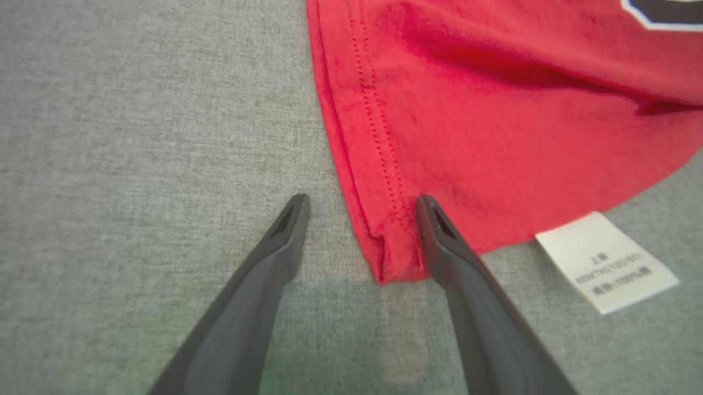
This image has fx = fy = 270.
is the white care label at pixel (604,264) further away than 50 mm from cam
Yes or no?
yes
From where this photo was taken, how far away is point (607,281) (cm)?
7.9 cm
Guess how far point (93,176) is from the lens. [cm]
8.4 cm
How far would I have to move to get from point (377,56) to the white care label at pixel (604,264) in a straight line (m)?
0.112 m
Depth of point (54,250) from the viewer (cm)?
7.6 cm
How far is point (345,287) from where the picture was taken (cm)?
8.6 cm
